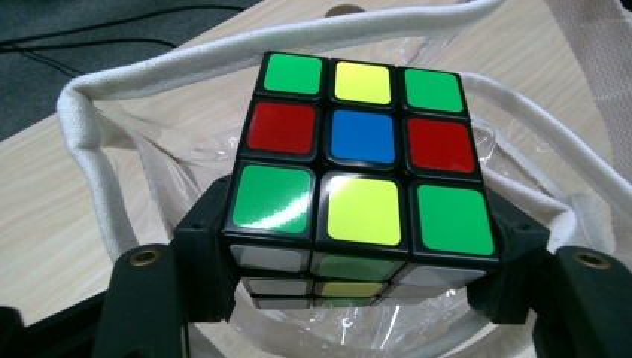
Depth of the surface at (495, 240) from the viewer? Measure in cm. 7.0 cm.
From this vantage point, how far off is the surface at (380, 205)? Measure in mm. 72 mm.
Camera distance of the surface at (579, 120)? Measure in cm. 30.3 cm.
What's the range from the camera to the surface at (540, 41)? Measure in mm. 343 mm.
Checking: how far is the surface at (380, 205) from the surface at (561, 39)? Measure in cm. 39.9 cm.
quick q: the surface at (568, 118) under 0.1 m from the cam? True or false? False.
